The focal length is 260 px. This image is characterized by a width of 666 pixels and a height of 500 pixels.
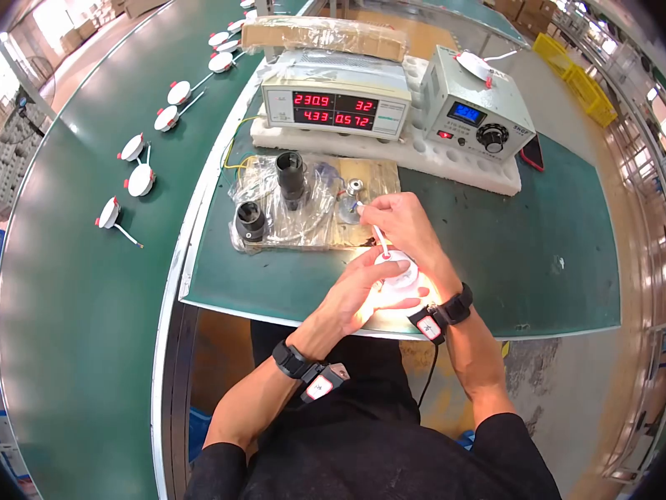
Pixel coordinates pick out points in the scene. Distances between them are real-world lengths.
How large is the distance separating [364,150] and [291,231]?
0.19m

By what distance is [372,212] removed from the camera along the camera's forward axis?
36.1 centimetres

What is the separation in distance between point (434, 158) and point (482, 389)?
39.9 cm

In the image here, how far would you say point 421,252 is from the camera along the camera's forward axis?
12.41 inches

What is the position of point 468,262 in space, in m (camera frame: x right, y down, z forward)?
(0.241, 0.024, 0.410)

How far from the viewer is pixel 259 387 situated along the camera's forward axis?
0.931 feet

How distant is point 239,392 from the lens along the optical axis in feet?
0.92

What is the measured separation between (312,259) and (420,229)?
175 mm

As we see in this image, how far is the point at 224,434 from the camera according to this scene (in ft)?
0.86

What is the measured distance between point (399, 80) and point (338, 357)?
503mm

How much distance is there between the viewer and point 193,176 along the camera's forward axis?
45.6cm

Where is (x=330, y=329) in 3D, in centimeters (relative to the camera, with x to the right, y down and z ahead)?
(-0.2, 9.6, 30.2)

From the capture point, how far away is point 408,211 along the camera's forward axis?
1.077 ft

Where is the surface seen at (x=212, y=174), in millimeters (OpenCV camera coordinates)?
(-231, -144, 439)

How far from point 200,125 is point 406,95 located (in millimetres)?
472

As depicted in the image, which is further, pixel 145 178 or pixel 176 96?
pixel 176 96

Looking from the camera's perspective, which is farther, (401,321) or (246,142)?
(246,142)

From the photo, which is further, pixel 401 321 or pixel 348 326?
pixel 401 321

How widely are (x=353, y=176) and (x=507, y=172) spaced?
335mm

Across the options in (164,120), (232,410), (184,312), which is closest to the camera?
(232,410)

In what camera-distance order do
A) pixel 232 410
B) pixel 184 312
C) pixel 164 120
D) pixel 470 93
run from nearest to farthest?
pixel 232 410 → pixel 470 93 → pixel 184 312 → pixel 164 120

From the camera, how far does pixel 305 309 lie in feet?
1.26

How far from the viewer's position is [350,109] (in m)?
0.33
